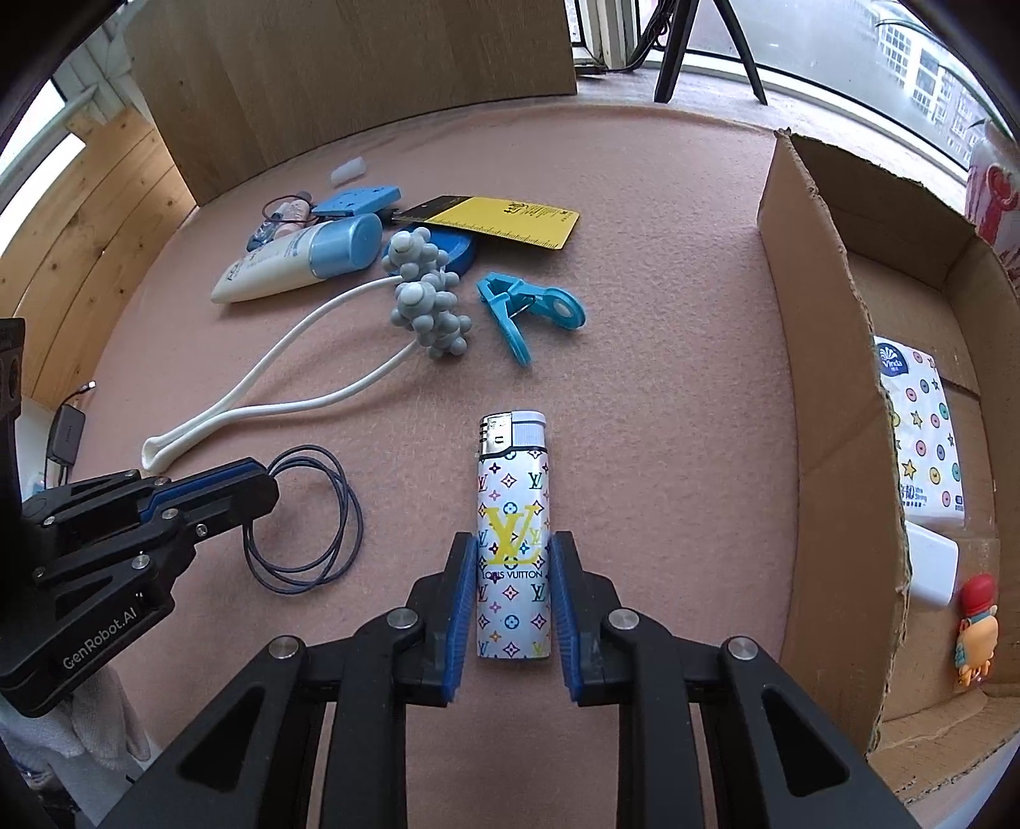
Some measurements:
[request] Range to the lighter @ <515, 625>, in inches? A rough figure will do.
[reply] 4 in
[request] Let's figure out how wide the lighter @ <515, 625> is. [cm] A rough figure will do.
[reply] 2 cm
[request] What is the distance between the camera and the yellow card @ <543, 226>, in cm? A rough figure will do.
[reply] 17 cm
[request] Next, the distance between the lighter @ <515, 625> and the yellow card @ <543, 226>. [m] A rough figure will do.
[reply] 0.17 m
